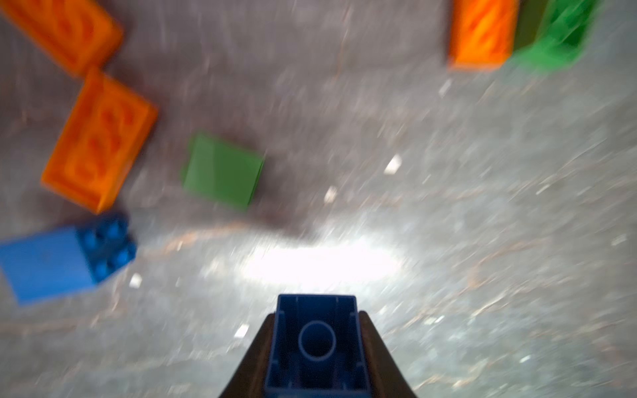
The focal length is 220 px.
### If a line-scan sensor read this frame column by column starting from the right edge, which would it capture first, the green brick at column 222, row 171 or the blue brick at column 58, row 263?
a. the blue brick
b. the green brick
b.

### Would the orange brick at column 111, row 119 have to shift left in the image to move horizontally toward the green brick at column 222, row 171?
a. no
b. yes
a.

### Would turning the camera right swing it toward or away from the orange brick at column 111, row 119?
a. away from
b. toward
a.

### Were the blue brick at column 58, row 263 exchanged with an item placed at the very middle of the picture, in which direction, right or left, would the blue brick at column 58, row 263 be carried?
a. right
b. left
a.

